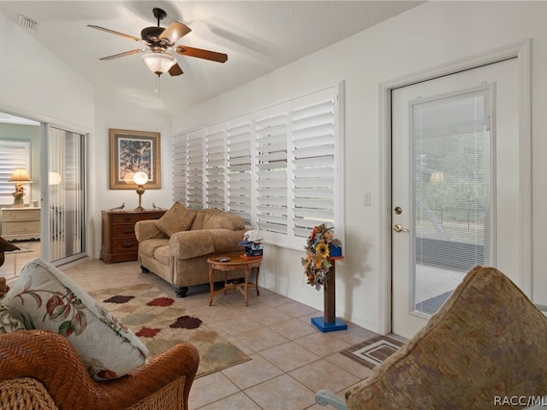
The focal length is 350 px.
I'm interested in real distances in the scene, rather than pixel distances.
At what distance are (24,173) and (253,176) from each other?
5.26 metres

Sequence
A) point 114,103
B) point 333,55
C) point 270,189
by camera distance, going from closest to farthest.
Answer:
point 333,55
point 270,189
point 114,103

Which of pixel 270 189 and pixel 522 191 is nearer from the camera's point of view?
pixel 522 191

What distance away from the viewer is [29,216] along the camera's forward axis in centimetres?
650

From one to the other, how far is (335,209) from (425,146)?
38.5 inches

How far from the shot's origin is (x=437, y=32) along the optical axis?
2.55 m

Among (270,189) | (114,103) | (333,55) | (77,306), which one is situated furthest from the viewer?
(114,103)

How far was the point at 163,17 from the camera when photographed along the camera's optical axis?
9.74ft

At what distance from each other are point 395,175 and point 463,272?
888 millimetres

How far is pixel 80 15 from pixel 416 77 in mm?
3016

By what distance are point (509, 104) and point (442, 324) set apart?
2121 millimetres

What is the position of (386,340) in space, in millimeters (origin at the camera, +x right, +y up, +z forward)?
(904, -1085, 2846)

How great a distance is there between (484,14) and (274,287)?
317 centimetres

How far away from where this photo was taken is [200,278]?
396cm

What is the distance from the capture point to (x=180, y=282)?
3831 mm

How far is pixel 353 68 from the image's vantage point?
10.4 ft

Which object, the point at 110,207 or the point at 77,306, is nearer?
the point at 77,306

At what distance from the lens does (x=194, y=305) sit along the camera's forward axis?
11.9 ft

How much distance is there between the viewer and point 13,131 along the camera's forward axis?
22.1 ft

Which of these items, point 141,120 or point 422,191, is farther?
point 141,120

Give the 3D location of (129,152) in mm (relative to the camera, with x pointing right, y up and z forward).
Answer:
(-2583, 940, 6206)

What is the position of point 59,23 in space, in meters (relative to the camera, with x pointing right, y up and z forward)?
(-2.14, 1.81, 3.43)

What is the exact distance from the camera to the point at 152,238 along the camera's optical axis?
195 inches
